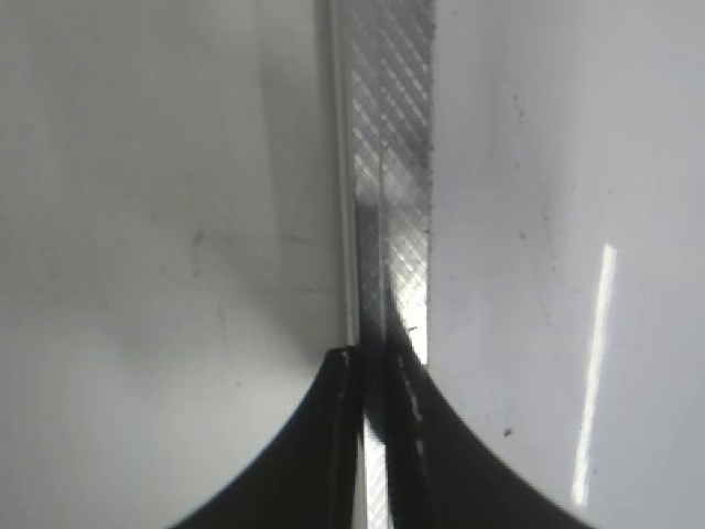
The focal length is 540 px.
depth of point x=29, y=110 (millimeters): 90
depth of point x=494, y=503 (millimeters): 67
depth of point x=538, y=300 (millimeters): 120
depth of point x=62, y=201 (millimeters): 95
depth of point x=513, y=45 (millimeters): 100
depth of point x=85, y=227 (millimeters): 98
